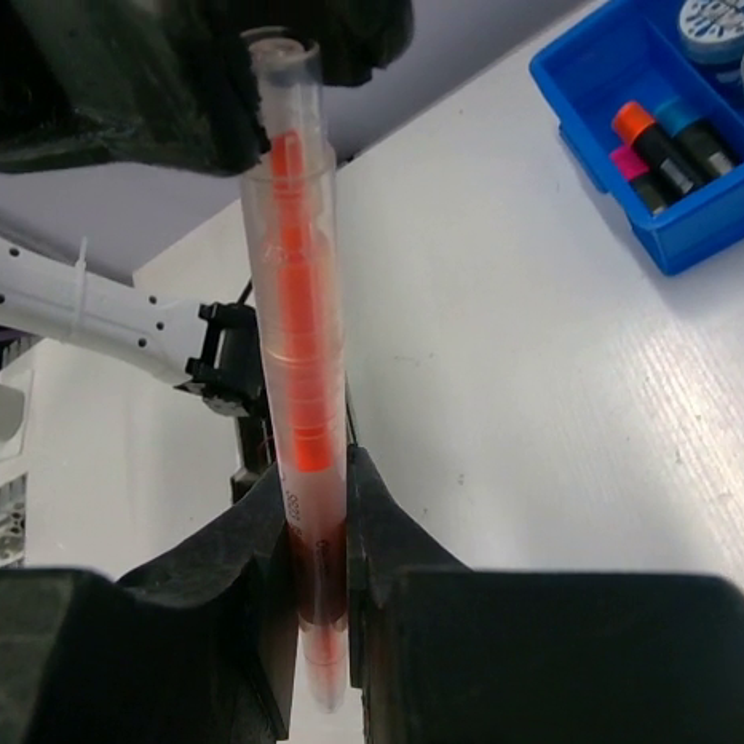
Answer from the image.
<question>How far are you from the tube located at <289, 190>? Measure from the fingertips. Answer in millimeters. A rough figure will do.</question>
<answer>91 mm</answer>
